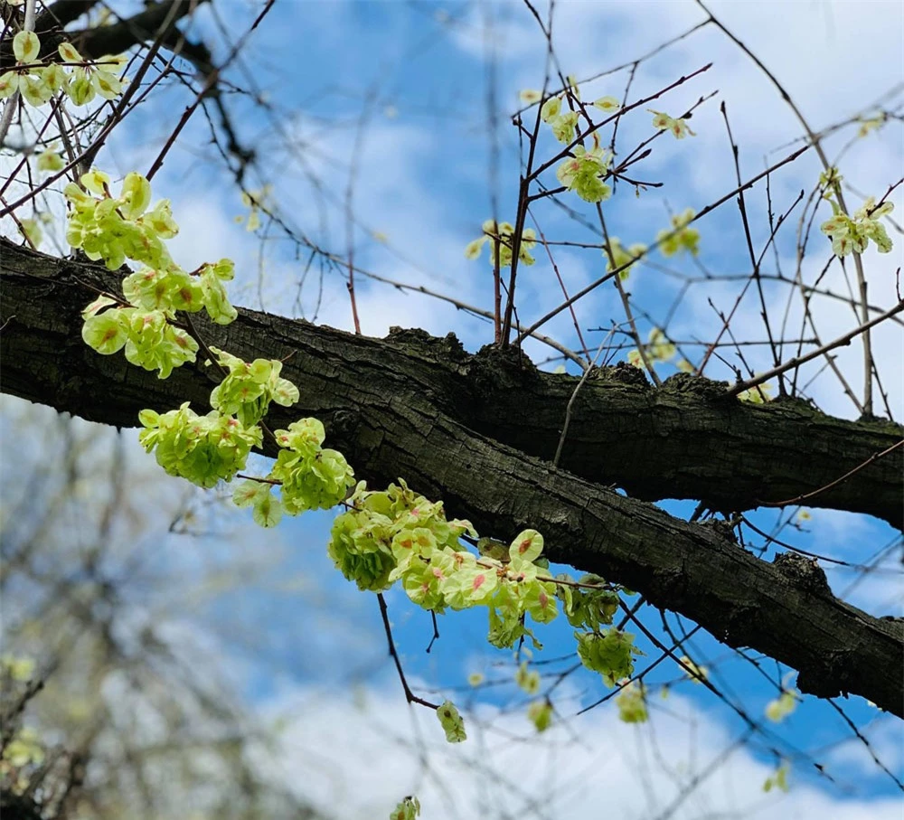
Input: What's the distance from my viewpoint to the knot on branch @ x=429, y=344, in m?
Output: 0.639 m from the camera.
